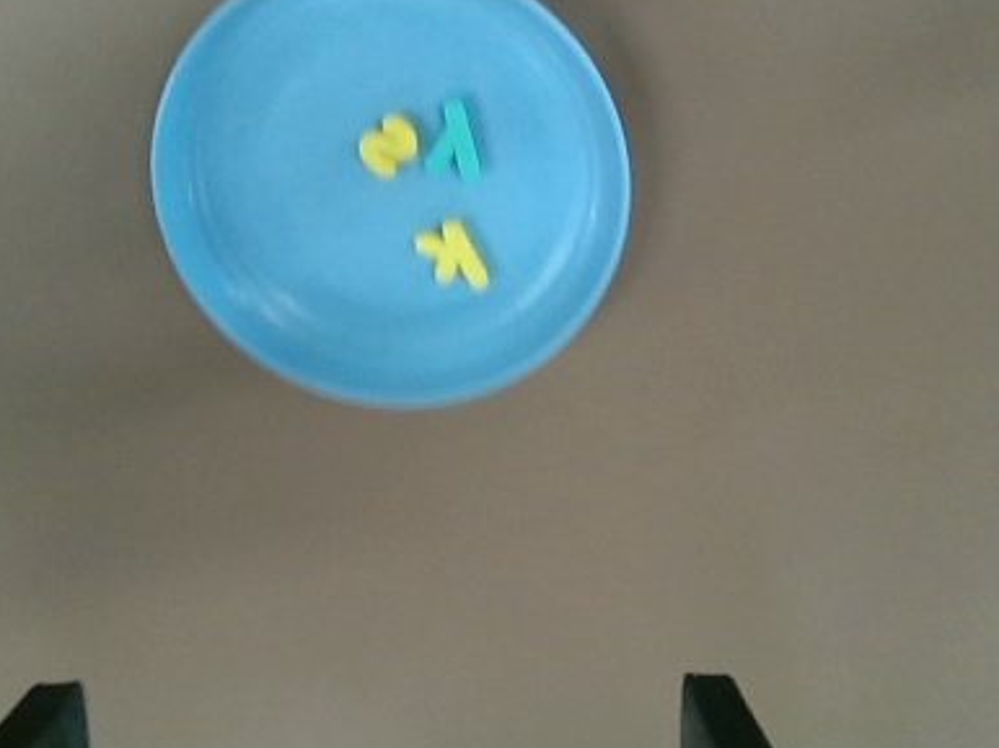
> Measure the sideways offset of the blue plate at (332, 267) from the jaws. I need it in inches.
1.7 inches left
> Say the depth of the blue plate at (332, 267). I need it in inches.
17.7 inches
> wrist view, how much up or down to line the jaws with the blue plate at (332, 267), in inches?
2.3 inches up
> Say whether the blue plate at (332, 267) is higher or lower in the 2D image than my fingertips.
higher
